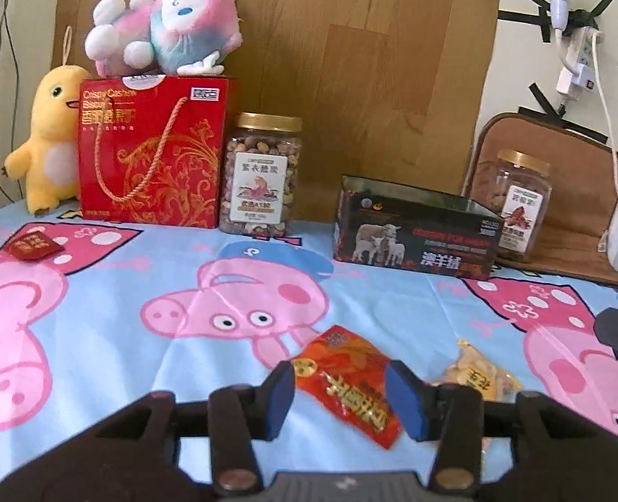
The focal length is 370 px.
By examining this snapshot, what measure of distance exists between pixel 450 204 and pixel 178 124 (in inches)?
15.16

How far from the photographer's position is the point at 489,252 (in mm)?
411

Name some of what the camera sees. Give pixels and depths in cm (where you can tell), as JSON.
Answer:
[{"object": "nut jar", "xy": [260, 176], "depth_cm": 43.2}, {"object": "clear peanut packet", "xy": [476, 379]}, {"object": "small dark-red packet", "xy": [31, 247], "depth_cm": 34.0}, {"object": "red gift bag", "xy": [154, 152], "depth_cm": 41.9}, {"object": "black open-top box", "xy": [415, 236], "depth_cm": 40.6}, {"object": "pig-print cloth", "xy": [89, 330], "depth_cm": 24.5}]

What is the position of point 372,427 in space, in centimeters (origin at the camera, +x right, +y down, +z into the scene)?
(3.7, 10.7, 20.2)

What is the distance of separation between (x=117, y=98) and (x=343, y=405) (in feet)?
1.402

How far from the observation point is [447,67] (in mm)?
498

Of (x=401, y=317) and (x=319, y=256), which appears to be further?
(x=319, y=256)

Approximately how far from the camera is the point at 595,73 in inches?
16.44

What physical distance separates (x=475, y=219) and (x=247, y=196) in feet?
0.892

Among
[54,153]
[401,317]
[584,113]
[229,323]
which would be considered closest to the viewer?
[229,323]

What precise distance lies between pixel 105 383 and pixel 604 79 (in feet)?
2.822

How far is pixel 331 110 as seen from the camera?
0.534 meters

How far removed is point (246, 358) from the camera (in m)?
0.249

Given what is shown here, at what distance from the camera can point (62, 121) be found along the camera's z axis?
395 mm

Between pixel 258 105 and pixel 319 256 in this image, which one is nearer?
pixel 319 256

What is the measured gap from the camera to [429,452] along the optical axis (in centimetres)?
18.8

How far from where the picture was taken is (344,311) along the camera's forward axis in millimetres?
320

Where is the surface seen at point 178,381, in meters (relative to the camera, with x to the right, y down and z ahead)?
(-0.087, 0.083, 0.218)
